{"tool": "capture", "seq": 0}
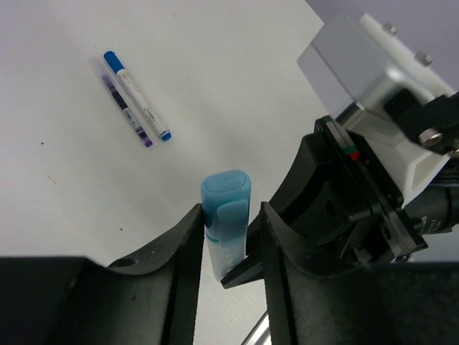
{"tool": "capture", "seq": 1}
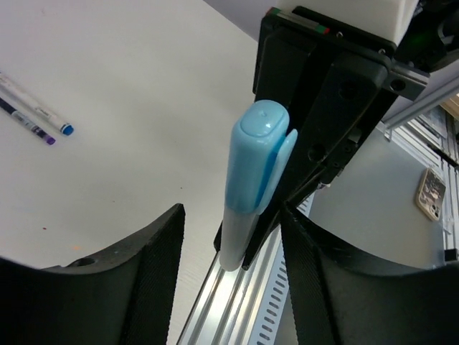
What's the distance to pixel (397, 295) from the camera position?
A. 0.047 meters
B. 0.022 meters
A
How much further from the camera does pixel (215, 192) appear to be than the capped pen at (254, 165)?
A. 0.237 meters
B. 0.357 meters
B
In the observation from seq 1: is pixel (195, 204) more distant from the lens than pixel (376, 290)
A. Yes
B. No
A
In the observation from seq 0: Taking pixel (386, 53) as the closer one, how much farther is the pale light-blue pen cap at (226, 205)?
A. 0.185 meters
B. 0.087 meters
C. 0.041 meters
C
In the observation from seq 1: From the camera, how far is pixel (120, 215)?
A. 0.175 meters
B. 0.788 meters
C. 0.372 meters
C
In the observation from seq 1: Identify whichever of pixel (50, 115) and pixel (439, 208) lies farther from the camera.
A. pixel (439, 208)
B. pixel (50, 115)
A
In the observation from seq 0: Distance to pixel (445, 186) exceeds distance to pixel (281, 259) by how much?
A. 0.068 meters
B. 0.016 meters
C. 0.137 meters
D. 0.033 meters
A
